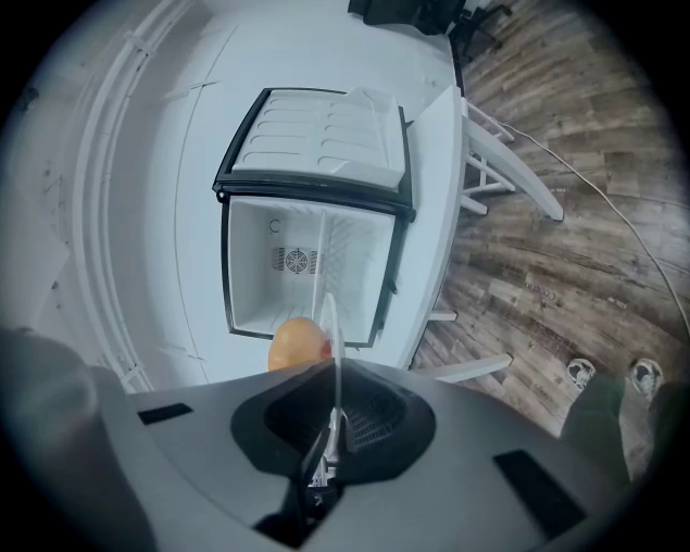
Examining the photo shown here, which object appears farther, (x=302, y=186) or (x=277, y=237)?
(x=277, y=237)

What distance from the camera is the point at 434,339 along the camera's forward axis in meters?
1.127

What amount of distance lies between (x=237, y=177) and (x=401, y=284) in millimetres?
457

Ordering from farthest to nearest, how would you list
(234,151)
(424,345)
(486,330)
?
1. (424,345)
2. (486,330)
3. (234,151)

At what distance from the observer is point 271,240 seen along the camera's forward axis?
56.3 centimetres

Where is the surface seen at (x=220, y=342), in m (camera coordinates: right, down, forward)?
(-0.946, 0.508, 1.010)

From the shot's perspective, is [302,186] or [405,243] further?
[405,243]

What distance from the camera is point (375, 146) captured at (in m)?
0.331

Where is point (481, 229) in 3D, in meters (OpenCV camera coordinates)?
(0.843, -0.285, 0.825)

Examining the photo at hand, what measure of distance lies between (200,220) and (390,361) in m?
1.081

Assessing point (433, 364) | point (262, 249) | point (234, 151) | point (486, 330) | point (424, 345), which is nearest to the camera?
point (234, 151)

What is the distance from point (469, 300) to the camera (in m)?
0.879

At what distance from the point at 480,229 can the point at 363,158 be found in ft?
3.118

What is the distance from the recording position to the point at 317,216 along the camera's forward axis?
22.01 inches

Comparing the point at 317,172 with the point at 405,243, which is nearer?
the point at 317,172

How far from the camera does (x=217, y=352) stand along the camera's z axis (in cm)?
102.8

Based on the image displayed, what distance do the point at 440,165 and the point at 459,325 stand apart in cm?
101.9

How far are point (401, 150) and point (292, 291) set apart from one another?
0.575 m

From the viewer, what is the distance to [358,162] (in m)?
0.281

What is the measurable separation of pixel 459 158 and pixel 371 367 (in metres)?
0.375

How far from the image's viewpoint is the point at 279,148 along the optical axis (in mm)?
302

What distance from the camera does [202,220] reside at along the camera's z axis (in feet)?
2.248

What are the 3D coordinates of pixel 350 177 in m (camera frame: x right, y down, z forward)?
(0.012, -0.205, 0.313)
